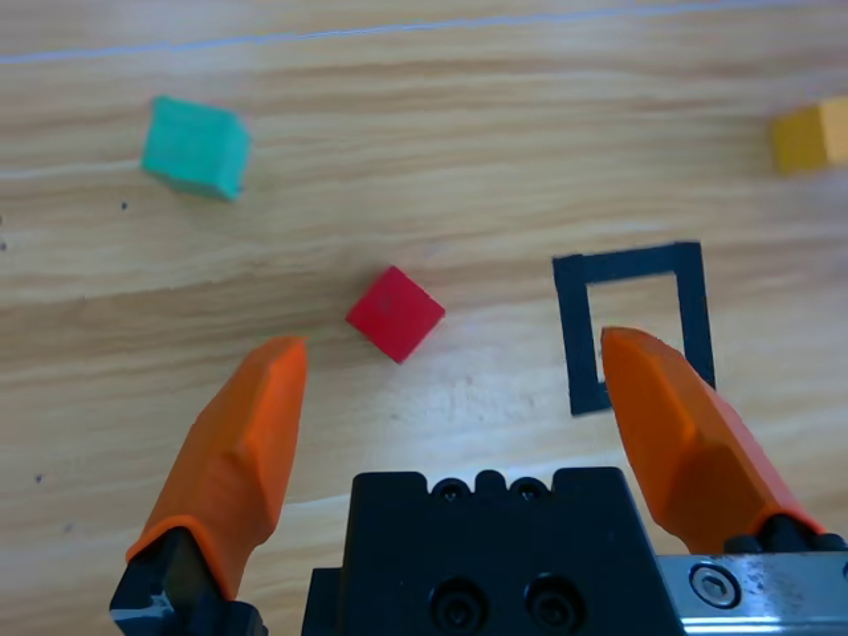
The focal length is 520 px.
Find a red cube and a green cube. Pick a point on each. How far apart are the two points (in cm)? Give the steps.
Red cube: at (394, 312), depth ≈ 28.4 cm
Green cube: at (195, 146), depth ≈ 27.2 cm
Offset in the image plane ≈ 13.5 cm
Depth offset = 28.4 - 27.2 = 1.2 cm
Straight-line distance = sqrt(offset in the image plane^2 + depth offset^2) = sqrt(13.5^2 + 1.2^2) = 13.6 cm
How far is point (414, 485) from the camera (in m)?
0.078
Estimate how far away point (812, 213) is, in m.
0.353
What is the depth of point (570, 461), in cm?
33.7
